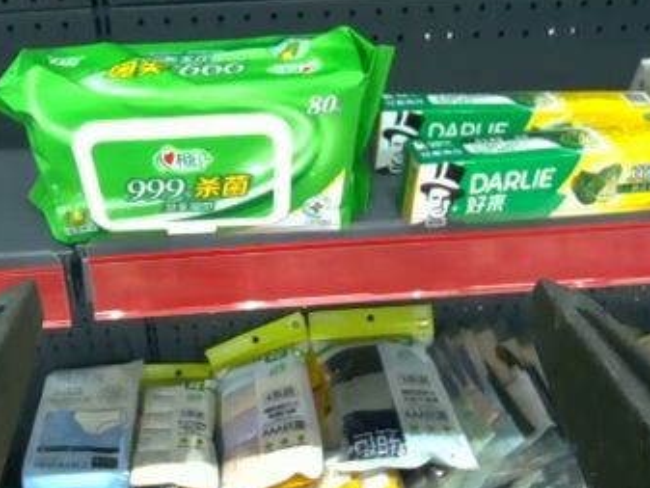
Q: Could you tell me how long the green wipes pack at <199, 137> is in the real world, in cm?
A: about 18.3 centimetres
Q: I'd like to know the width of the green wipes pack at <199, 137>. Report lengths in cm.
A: about 10.5 centimetres
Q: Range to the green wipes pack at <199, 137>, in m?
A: about 0.329 metres
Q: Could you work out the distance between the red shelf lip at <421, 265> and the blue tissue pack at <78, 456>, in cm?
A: about 47.7 centimetres
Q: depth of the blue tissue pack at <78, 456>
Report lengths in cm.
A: about 72.7 centimetres
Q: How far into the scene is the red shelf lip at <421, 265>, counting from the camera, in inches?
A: about 15.9 inches
